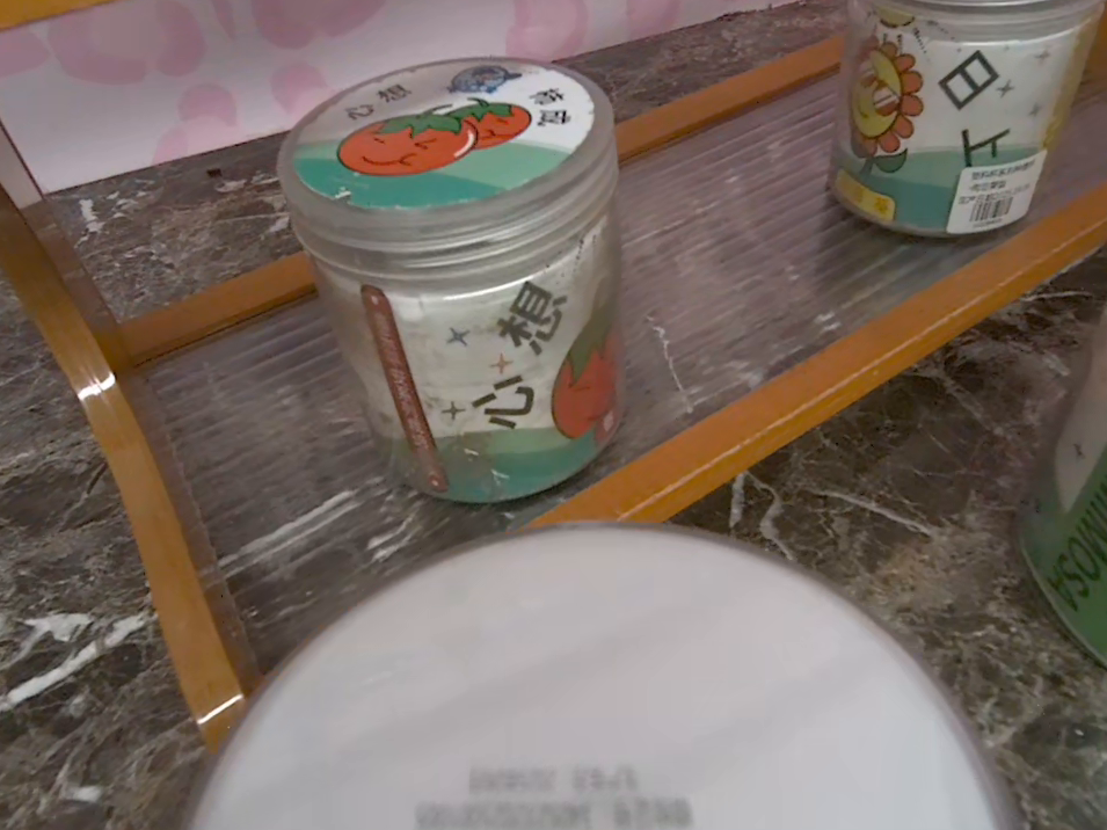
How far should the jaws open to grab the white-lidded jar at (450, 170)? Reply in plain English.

About 7.4 centimetres.

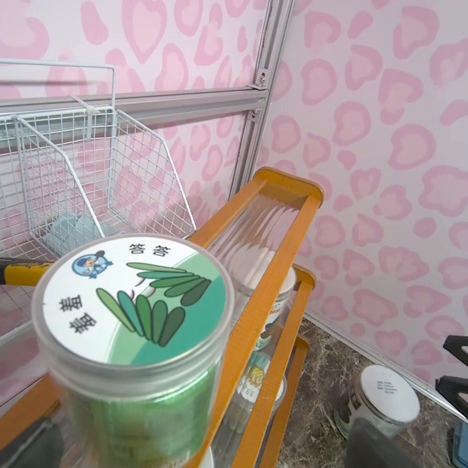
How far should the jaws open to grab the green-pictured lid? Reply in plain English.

About 7.3 centimetres.

